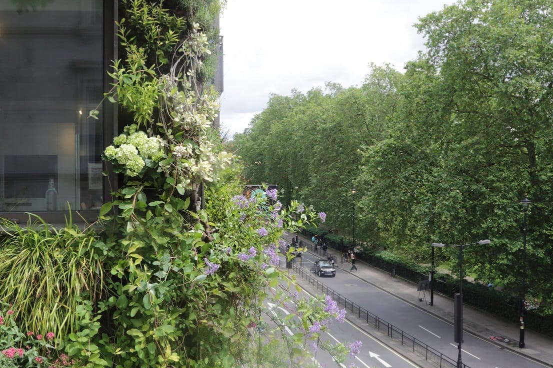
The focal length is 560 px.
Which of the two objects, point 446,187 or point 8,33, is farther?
point 446,187

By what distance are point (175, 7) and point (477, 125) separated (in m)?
28.0

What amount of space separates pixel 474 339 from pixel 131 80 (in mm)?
29618

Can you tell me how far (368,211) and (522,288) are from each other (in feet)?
31.9

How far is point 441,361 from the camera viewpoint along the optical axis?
25.5m

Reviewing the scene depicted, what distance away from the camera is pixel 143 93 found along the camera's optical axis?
3.67m

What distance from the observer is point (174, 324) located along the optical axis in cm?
359

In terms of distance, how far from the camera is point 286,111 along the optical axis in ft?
246

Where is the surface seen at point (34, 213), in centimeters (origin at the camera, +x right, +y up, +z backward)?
(-173, -21, -386)

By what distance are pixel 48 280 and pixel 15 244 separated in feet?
1.34

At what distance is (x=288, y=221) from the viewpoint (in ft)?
13.7

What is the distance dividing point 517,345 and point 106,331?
2883 cm

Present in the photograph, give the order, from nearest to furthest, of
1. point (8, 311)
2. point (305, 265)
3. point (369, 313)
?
1. point (8, 311)
2. point (369, 313)
3. point (305, 265)

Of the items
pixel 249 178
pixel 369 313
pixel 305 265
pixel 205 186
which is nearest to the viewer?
pixel 205 186

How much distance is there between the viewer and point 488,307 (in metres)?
35.0

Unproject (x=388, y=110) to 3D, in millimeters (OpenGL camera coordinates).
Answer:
(9271, 6226, -48534)

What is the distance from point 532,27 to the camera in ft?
90.7

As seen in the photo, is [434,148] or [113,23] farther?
[434,148]

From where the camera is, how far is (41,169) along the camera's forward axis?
13.0 feet

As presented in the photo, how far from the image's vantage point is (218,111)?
4.19m

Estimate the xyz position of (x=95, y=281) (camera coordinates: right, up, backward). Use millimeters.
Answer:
(-1199, -649, -3618)

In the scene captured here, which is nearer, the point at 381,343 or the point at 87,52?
the point at 87,52

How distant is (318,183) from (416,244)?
15018 mm
